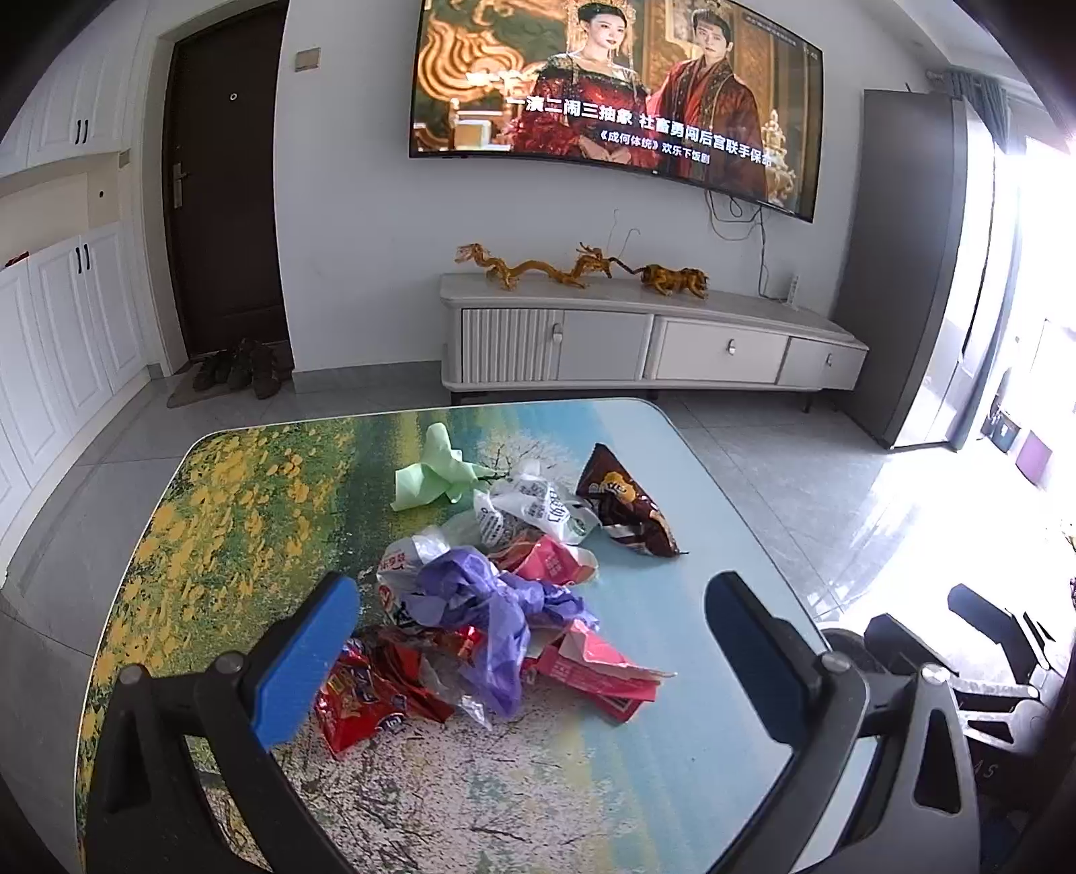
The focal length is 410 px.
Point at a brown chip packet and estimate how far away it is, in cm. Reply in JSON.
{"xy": [633, 520], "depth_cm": 30.9}
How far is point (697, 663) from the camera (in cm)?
23.2
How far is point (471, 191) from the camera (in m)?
1.100
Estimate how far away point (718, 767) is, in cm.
17.1
